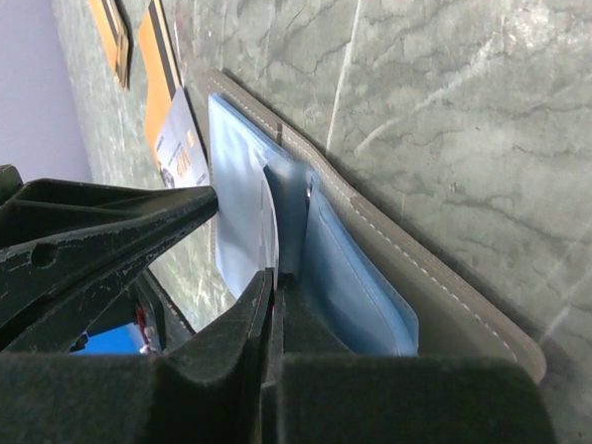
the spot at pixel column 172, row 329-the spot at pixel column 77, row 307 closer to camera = The spot at pixel column 77, row 307
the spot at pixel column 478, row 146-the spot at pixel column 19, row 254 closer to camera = The spot at pixel column 478, row 146
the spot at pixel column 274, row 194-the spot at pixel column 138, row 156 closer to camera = The spot at pixel column 274, row 194
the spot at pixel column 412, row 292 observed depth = 4 inches
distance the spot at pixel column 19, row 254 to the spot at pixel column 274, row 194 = 3 inches
